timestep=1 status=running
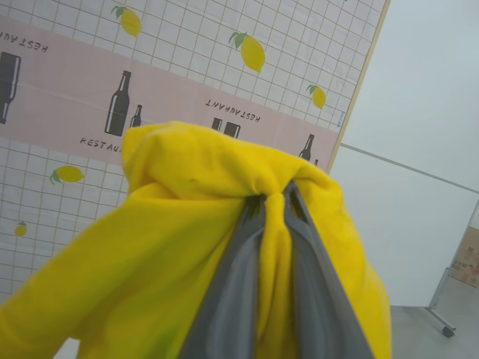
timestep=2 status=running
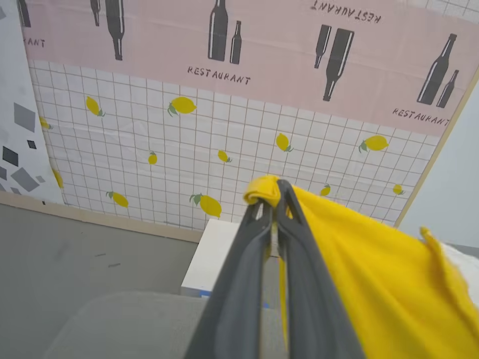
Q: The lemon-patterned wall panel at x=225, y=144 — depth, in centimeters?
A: about 75.0 centimetres
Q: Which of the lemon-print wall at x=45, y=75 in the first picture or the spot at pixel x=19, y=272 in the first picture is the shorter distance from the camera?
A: the lemon-print wall at x=45, y=75 in the first picture
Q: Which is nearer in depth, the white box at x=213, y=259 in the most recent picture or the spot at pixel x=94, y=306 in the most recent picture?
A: the spot at pixel x=94, y=306 in the most recent picture
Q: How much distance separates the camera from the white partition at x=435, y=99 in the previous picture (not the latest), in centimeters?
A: about 141.2 centimetres
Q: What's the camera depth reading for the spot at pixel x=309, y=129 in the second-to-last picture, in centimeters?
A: about 79.9 centimetres
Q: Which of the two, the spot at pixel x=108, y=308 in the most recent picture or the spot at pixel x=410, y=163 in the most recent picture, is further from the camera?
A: the spot at pixel x=410, y=163 in the most recent picture
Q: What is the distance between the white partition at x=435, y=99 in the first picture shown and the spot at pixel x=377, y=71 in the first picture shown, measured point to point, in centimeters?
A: about 49.0 centimetres
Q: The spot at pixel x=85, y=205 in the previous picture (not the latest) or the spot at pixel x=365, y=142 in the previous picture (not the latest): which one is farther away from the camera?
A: the spot at pixel x=365, y=142 in the previous picture (not the latest)
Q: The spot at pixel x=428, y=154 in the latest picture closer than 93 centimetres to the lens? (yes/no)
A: yes
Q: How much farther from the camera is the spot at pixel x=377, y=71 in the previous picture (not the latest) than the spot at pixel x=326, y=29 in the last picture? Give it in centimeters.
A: 74.5 centimetres
